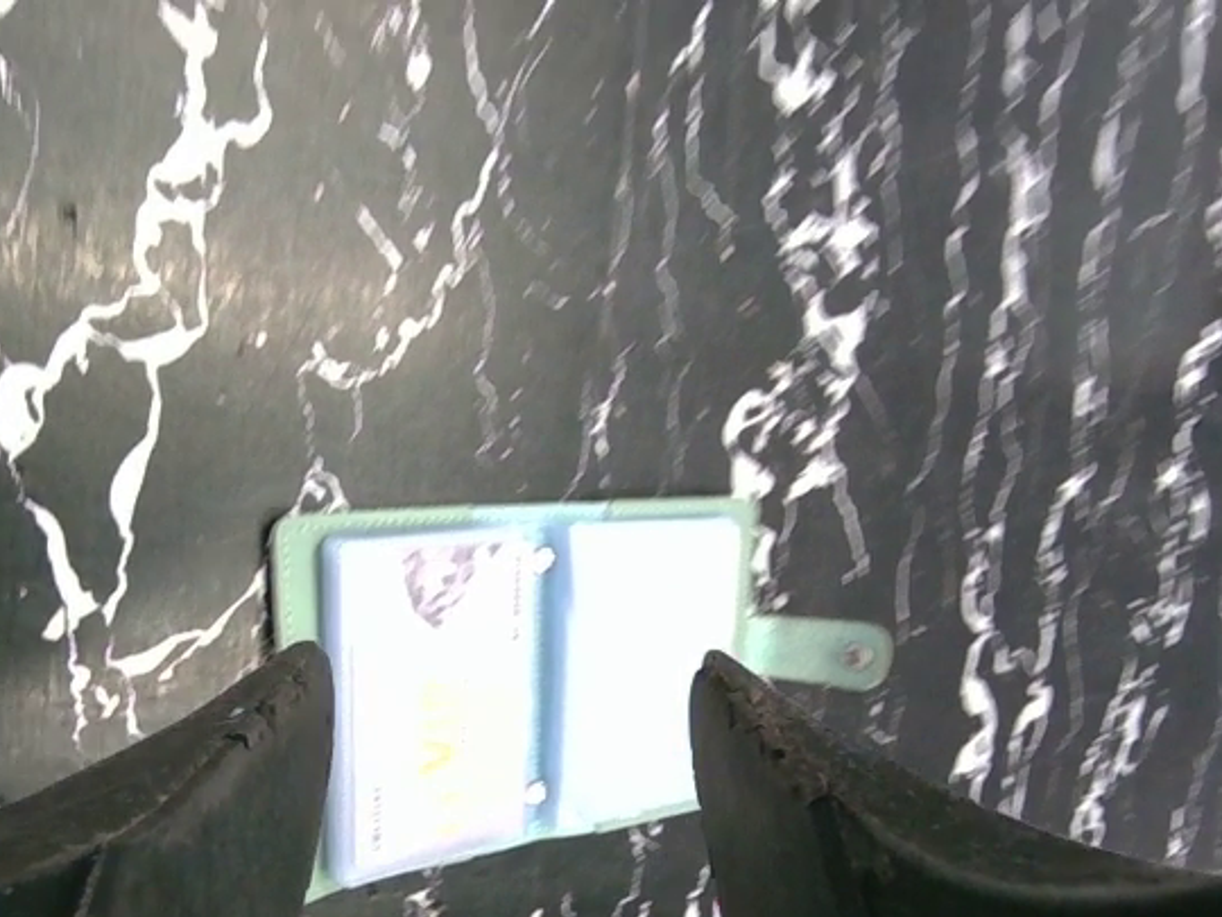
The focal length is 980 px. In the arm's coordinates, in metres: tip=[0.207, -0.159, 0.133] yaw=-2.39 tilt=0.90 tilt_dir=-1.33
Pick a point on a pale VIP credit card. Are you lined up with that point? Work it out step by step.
Pale VIP credit card: pixel (431, 623)
Going straight down, the gripper lands at: (276, 576)
Offset right in the picture ≈ 0.039 m
Offset up in the picture ≈ -0.014 m
Picture right, in the arm's axes = (cos(yaw), sin(yaw)) = (cos(-2.39), sin(-2.39)) = (-0.731, -0.683)
Picture up, in the arm's axes = (-sin(yaw), cos(yaw)) = (0.683, -0.731)
Move = offset right × picture right + offset up × picture up = 0.039 × (-0.731, -0.683) + (-0.014) × (0.683, -0.731) = (-0.038, -0.016) m
Target = tip + move = (0.207, -0.159) + (-0.038, -0.016) = (0.169, -0.175) m
Length of the move = √((-0.038)² + (-0.016)²) = 0.041 m
Lined up (within 0.02 m)? 0.041 ≥ 0.02, so no
